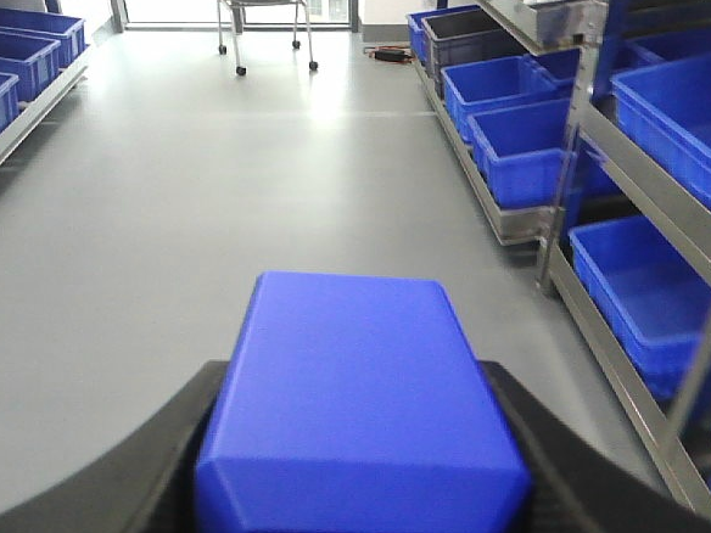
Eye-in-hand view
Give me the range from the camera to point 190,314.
169.6cm.
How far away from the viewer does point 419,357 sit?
10.8cm.
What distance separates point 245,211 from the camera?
216.8cm.
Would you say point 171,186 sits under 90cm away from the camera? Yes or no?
No.
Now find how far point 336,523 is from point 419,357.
3.8cm.
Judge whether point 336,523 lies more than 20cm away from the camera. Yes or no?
No.
